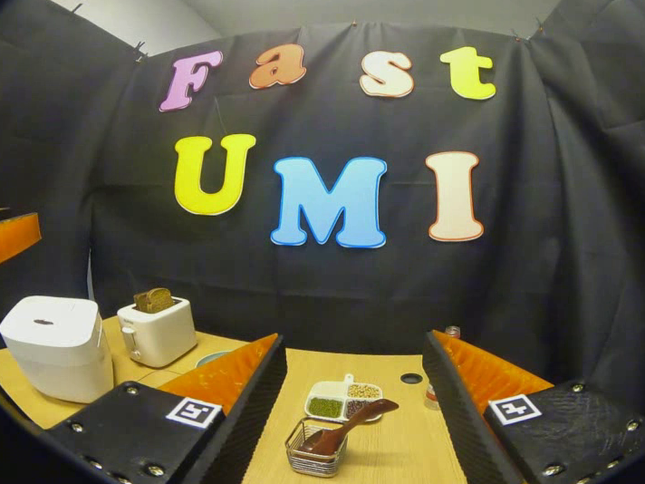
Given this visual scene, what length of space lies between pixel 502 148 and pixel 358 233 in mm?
571

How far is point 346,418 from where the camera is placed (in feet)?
1.54

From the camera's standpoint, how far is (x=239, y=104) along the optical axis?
3.069 feet

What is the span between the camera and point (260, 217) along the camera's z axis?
91.9 cm

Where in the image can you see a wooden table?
(396,463)

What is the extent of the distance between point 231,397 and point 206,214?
951mm

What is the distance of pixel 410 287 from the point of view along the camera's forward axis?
83.0 centimetres

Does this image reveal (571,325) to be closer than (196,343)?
Yes

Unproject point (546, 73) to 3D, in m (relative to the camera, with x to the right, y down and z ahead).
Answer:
(0.820, -0.691, 0.655)

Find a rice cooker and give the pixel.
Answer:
(53, 345)

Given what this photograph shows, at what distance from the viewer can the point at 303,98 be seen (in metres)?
0.89

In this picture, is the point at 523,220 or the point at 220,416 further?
the point at 523,220

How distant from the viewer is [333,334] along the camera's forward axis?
876 mm

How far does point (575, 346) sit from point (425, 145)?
79.8 centimetres

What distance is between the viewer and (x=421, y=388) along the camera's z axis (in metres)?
0.57

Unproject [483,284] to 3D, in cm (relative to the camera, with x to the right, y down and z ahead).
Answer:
(48.4, 15.8, 78.5)

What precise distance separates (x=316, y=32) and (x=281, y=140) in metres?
0.58

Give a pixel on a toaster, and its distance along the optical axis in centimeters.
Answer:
(158, 332), 60.6 centimeters

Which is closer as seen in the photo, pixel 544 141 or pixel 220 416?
pixel 220 416

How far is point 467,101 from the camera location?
2.586 feet
